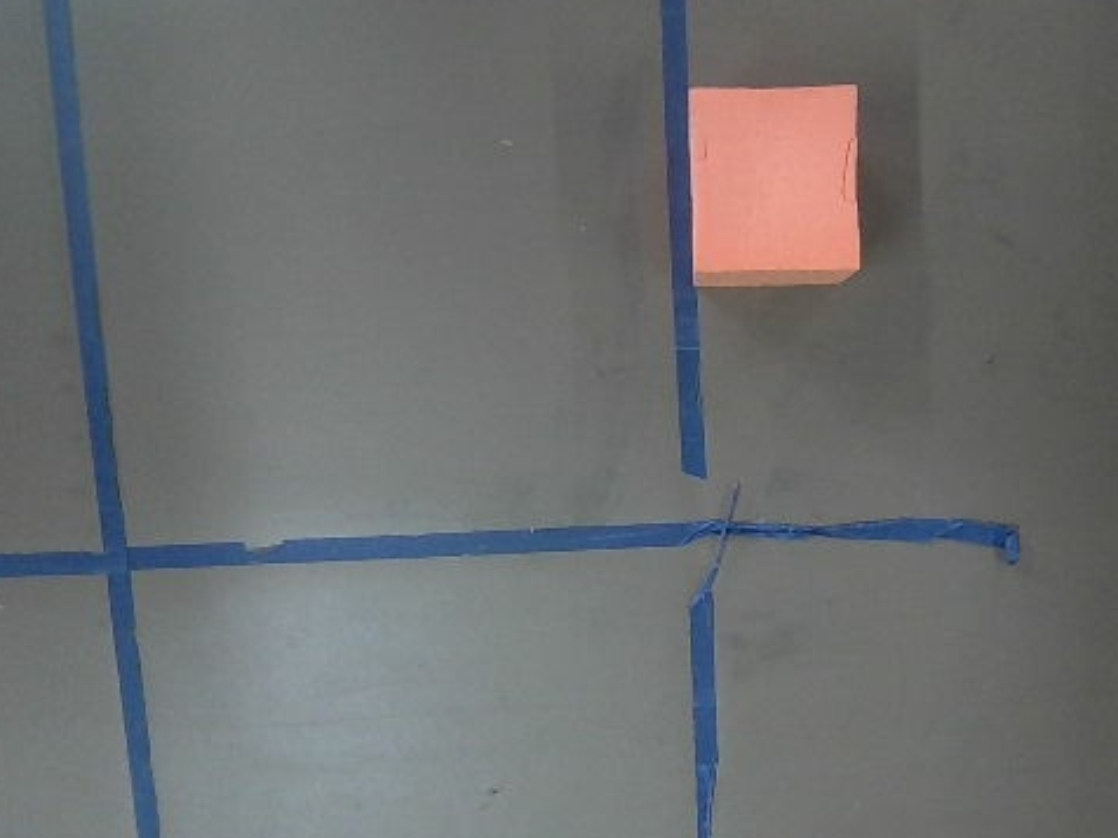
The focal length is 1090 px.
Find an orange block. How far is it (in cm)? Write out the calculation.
Position in the image: (773, 151)
Edge pixels: (773, 91), (776, 283)
Size in pixels = √((776 - 773)² + (283 - 91)²) = 192 px
Real size ≈ 6.7 cm
Distance from the camera = focal length × real size / size in pixels = 1090 × 6.7 / 192 = 38.0 cm
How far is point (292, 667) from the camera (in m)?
0.470
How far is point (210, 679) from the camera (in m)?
0.471
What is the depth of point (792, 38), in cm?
43.6
